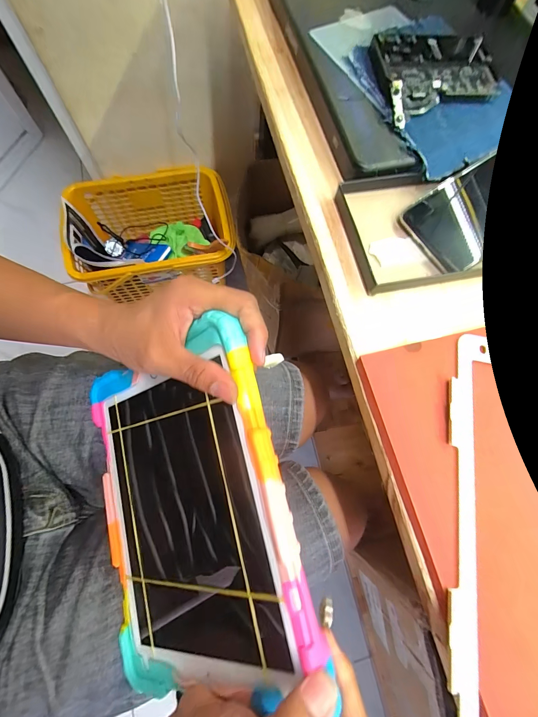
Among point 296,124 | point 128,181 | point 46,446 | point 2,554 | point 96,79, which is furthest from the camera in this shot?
point 128,181

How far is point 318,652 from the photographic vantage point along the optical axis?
6.89 inches

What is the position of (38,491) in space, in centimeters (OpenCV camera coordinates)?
(-21.8, 12.6, 29.2)

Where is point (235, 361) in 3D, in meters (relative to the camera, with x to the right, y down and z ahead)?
(-0.023, 0.002, 0.210)

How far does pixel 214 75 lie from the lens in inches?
25.70

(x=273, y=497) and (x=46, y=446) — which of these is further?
(x=46, y=446)

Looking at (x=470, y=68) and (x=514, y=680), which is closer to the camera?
(x=514, y=680)

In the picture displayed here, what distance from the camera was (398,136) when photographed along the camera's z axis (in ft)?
0.838

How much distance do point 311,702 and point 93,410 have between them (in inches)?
10.62

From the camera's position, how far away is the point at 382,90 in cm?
26.0

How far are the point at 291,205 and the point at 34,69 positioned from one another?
1.689ft

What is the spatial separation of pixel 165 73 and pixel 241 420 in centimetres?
63.6

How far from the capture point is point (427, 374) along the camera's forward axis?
8.39 inches

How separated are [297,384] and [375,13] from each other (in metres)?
0.358

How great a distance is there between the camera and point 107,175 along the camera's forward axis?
0.718 m

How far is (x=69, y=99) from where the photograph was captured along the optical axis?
54.4 centimetres

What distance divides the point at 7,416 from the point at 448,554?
394 mm

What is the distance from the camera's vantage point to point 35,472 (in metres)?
0.297

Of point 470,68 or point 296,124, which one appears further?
point 296,124

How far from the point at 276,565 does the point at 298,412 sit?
0.143 metres

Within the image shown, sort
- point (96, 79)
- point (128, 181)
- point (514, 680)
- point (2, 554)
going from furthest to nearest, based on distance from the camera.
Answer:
point (128, 181)
point (96, 79)
point (2, 554)
point (514, 680)

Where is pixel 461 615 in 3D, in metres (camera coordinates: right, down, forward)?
(0.104, 0.139, 0.167)

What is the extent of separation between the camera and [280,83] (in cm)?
30.5
